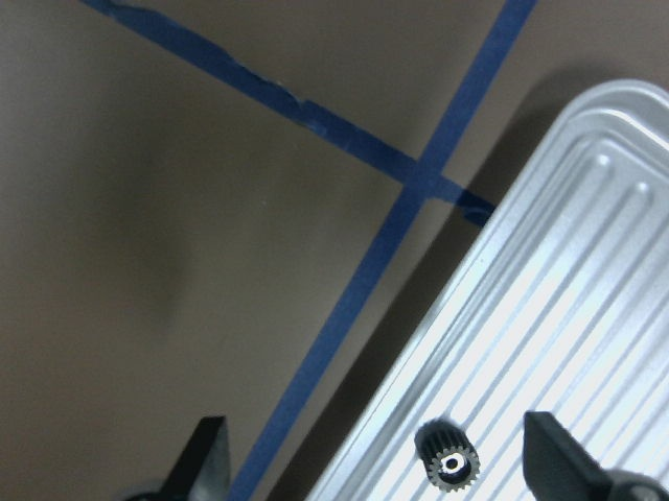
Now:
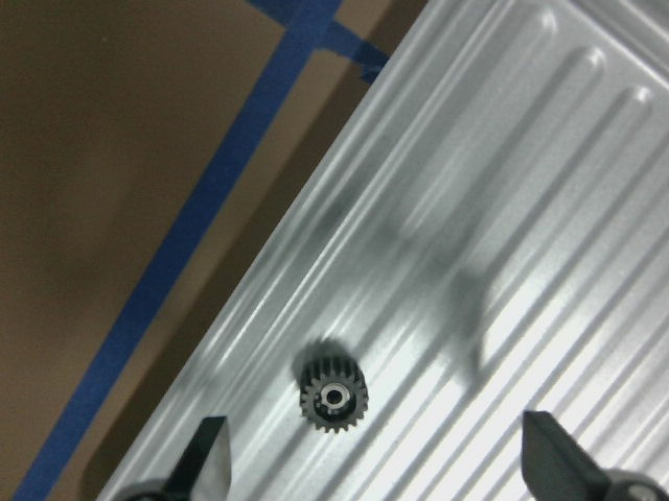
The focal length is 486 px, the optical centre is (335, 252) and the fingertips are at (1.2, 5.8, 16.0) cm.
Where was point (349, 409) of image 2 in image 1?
[465, 473]
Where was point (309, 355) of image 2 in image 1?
[428, 430]
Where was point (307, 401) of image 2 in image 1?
[434, 470]
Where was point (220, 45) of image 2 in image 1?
[352, 201]
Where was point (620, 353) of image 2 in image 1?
out of view
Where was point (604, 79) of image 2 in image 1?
[654, 206]
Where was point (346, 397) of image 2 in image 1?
[461, 462]
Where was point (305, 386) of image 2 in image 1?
[431, 458]
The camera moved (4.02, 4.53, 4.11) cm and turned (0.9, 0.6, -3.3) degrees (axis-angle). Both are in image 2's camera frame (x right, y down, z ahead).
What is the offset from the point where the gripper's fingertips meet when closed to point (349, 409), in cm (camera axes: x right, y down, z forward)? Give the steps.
In image 1: (465, 473)
Lens distortion: small
With the camera's turn undone = (465, 473) rotated by (-0.9, -0.6, 3.3) degrees = (447, 489)
Shift in x = 447 - 349 = 98 px
Pixels from centre = 447 - 335 = 112 px
Depth = (focal length * move right - pixels from centre * move ahead) / shift = (486 * 4.02 - 112 * 4.11) / 98 = (1953.72 - 460.32) / 98 = 1493.4 / 98 = 15.2 cm
Right of the camera = (x - centre x) * depth / focal length = (349 - 335) * 15.2 / 486 = 0.4 cm
Down from the camera = (y - centre y) * depth / focal length = (409 - 252) * 15.2 / 486 = 4.9 cm
Offset = (right, down, depth) - fingertips = (0.4, 4.9, 15.2) - (1.2, 5.8, 16.0) = (-0.8, -0.9, -0.8) cm
Would the fingertips close on that exact spot? yes
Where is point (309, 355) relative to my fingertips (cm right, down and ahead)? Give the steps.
In image 1: (428, 430)
Lens distortion: small
With the camera's turn undone = (428, 430) rotated by (-0.9, -0.6, 3.3) degrees = (413, 443)
Shift in x = 413 - 309 = 104 px
Pixels from centre = 413 - 335 = 78 px
Depth = (focal length * move right - pixels from centre * move ahead) / shift = (486 * 4.02 - 78 * 4.11) / 104 = (1953.72 - 320.58) / 104 = 1633.14 / 104 = 15.7 cm
Right of the camera = (x - centre x) * depth / focal length = (309 - 335) * 15.7 / 486 = -0.8 cm
Down from the camera = (y - centre y) * depth / focal length = (355 - 252) * 15.7 / 486 = 3.3 cm
Offset = (right, down, depth) - fingertips = (-0.8, 3.3, 15.7) - (1.2, 5.8, 16.0) = (-2.0, -2.5, -0.3) cm
Would the fingertips close on that exact spot? no
